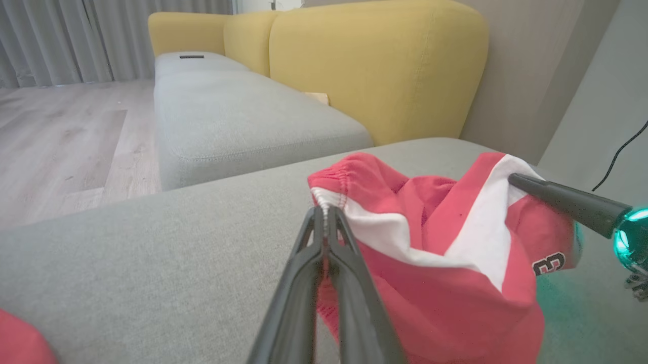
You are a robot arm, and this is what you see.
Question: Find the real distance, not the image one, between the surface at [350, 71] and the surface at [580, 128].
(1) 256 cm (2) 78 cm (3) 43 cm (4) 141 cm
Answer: 2

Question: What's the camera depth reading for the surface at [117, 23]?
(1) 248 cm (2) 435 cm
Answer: 1

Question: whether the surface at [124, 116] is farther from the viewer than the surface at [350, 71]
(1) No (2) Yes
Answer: 2

